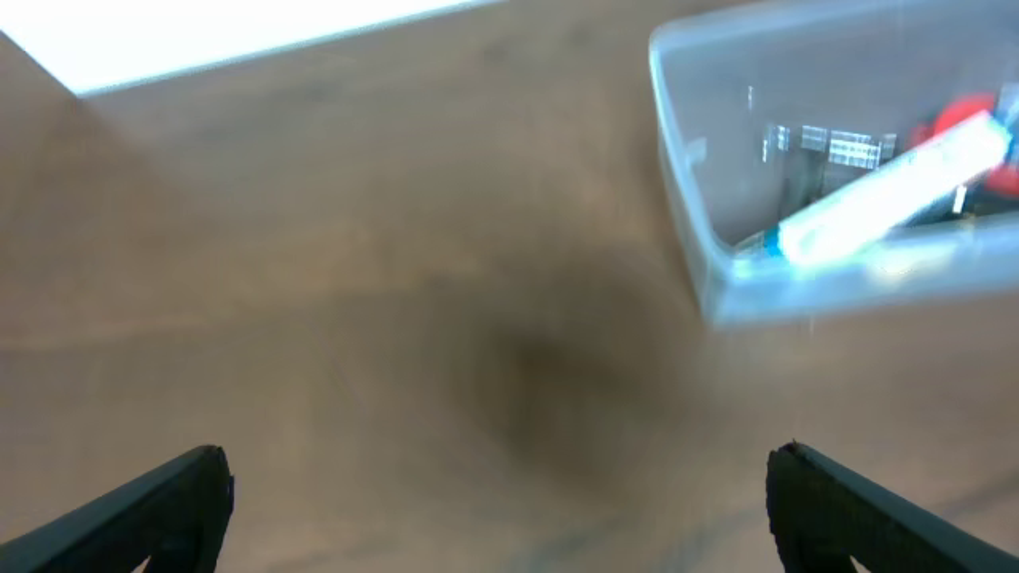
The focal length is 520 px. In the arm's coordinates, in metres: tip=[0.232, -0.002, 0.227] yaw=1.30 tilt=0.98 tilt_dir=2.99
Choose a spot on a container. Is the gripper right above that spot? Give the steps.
Container: at (854, 66)
Spot straight below the gripper: (582, 542)
Gap right in the picture ~ 0.215 m
Gap up in the picture ~ 0.303 m
Picture right, in the arm's axes = (cos(yaw), sin(yaw)) = (cos(1.30), sin(1.30)) = (0.267, 0.964)
Picture up, in the arm's axes = (-sin(yaw), cos(yaw)) = (-0.964, 0.267)
Move = gap right * picture right + gap up * picture up = 0.215 * (0.267, 0.964) + 0.303 * (-0.964, 0.267) = (-0.235, 0.288) m
New position = tip + move = (0.232, -0.002) + (-0.235, 0.288) = (-0.003, 0.286) m
Length of the move = sqrt((-0.235)**2 + 0.288**2) = 0.372 m
Lined up (within 0.02 m)? 0.372 >= 0.02, so no
